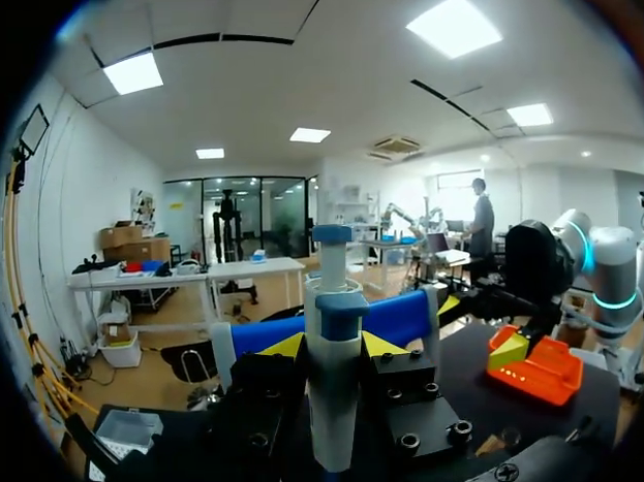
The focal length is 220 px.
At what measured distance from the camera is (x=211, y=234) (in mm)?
5264

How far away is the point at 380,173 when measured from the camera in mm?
5204

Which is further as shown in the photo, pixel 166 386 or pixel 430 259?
pixel 430 259

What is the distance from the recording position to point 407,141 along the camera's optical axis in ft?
11.86

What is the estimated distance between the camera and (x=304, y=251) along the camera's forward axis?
622.5 centimetres

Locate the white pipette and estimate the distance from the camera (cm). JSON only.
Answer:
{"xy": [333, 408], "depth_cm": 8.7}

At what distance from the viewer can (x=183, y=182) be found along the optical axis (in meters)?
4.87

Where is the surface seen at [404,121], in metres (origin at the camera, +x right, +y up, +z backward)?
(1.209, 1.814, -2.767)

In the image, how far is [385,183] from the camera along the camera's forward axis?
5.26 m

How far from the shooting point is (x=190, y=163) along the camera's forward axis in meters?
4.43

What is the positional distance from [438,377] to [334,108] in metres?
3.05

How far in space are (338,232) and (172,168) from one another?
20.400 feet

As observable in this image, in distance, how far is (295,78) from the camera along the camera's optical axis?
1860mm

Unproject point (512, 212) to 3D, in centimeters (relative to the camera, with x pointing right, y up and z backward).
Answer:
(427.6, 73.2, -355.2)

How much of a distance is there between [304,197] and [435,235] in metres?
4.48

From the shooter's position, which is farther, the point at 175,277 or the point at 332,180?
the point at 332,180

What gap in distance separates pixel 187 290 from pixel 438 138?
16.887 ft

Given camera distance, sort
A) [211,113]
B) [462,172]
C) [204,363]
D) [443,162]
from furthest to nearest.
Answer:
[462,172] → [443,162] → [211,113] → [204,363]
